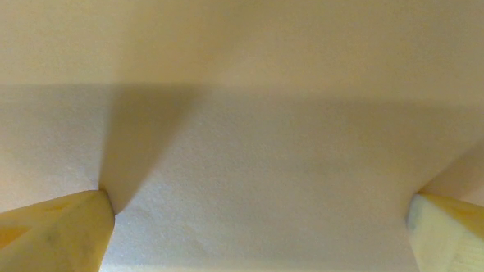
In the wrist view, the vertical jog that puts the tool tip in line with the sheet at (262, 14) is 0.057 m up.
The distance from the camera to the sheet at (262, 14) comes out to 0.065 m.
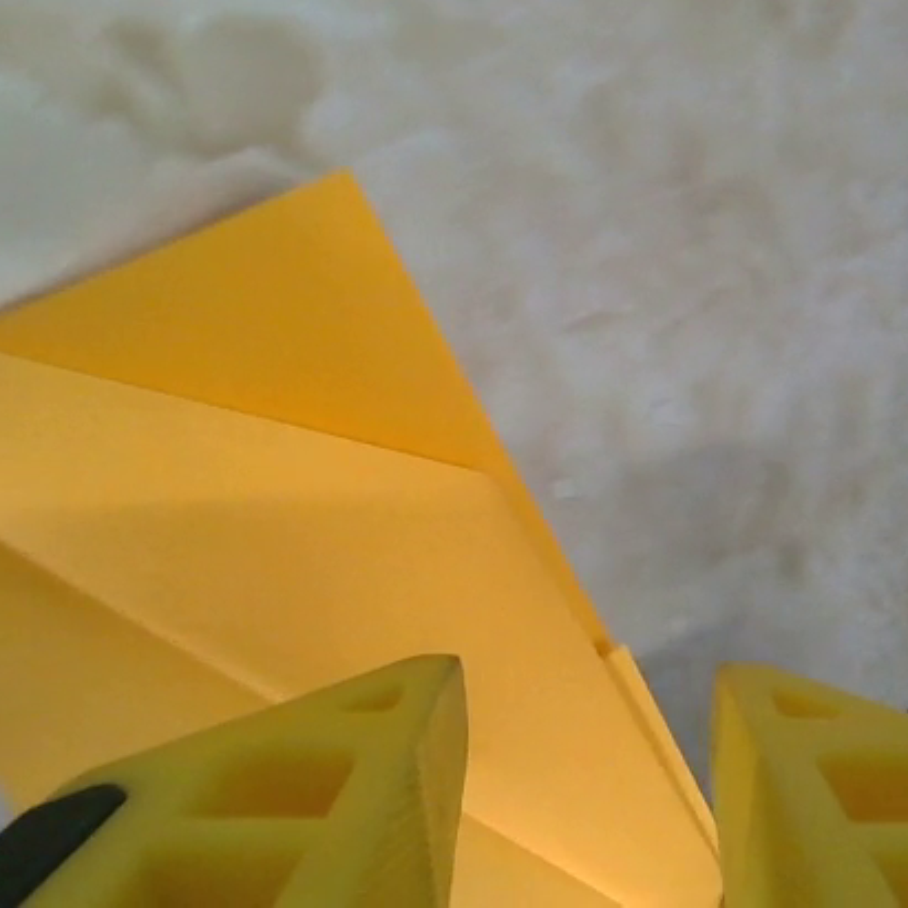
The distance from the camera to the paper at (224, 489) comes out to 0.143 m.
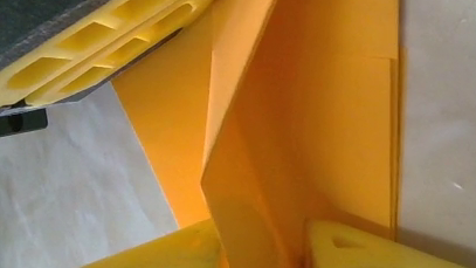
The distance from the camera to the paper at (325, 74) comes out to 0.091 m.
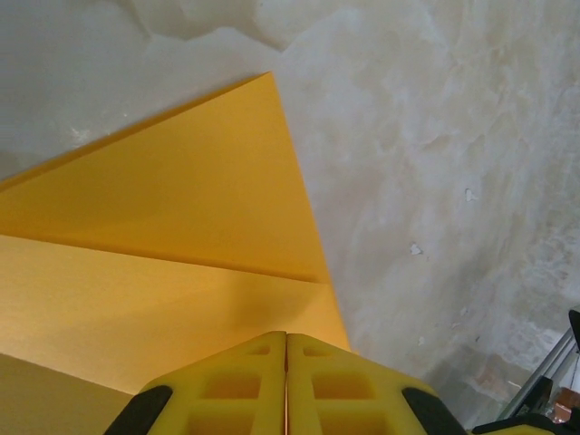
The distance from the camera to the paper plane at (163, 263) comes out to 0.084 m.
